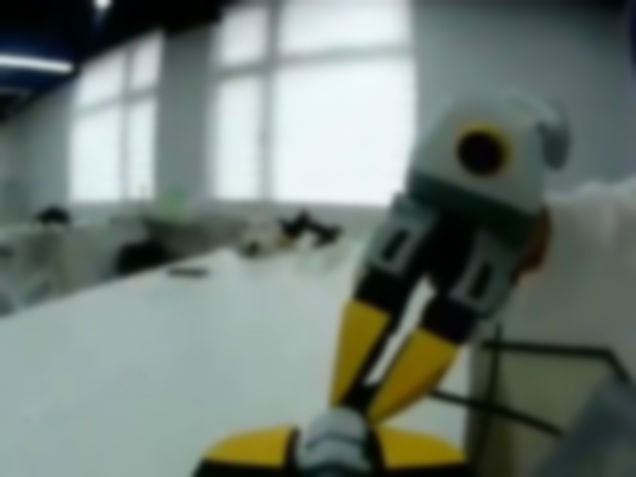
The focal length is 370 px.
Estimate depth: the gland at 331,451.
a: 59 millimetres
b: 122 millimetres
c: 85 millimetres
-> c
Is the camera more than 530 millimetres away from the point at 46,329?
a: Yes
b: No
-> a
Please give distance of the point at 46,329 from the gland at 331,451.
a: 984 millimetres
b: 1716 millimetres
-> a
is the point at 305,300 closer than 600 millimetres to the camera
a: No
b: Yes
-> a
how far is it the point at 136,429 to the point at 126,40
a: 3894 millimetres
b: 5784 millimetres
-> a
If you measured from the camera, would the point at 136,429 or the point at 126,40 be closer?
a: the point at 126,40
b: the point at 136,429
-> b
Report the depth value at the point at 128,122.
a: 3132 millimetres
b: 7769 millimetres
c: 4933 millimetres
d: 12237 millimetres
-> a
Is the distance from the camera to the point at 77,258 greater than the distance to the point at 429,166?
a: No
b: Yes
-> b
